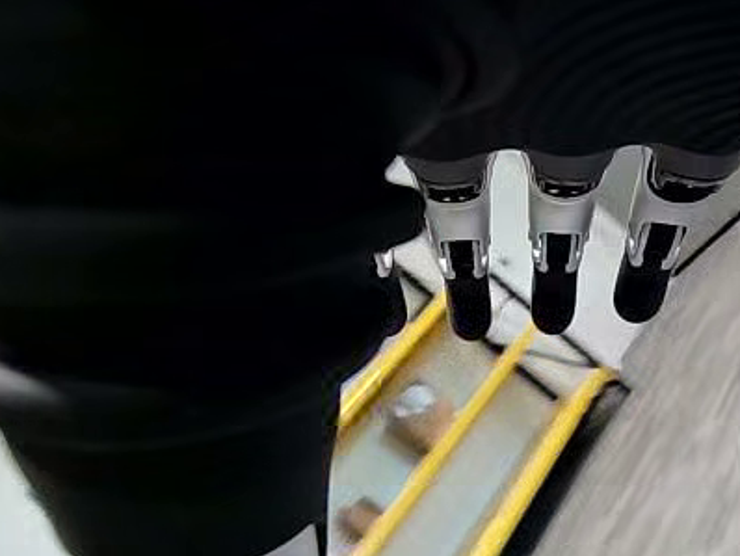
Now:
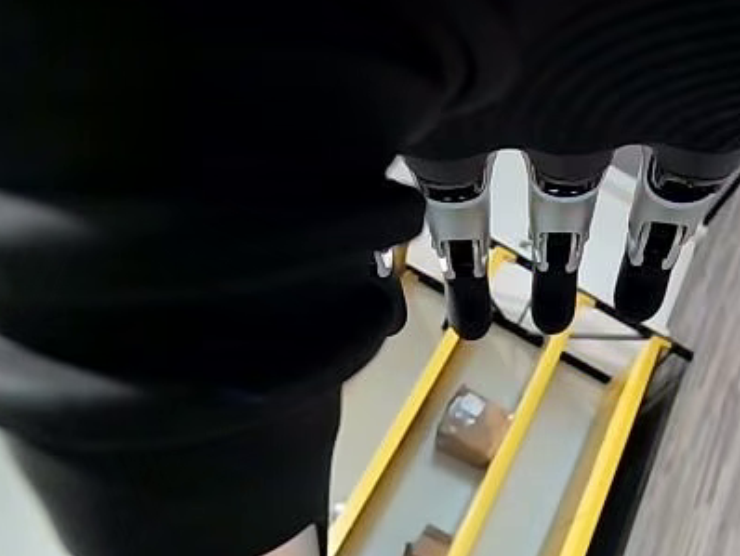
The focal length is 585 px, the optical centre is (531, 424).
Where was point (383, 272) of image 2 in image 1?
on the gripper
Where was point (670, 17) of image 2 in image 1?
on the gripper
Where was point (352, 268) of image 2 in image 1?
on the gripper
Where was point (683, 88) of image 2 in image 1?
on the gripper
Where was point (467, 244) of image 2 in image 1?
on the gripper
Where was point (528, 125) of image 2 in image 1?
on the gripper
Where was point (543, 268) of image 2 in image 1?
on the gripper
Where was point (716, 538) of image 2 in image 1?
[600, 546]
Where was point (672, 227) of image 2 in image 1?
on the gripper
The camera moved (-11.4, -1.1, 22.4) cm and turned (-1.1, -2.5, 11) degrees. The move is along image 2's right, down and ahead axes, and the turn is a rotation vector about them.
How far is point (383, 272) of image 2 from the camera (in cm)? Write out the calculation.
Same point in image 1: it moves with the camera, so can't triangulate
Estimated depth ≈ 7.6 cm
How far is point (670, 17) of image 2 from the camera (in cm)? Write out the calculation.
Same point in image 1: it moves with the camera, so can't triangulate
Estimated depth ≈ 7.0 cm
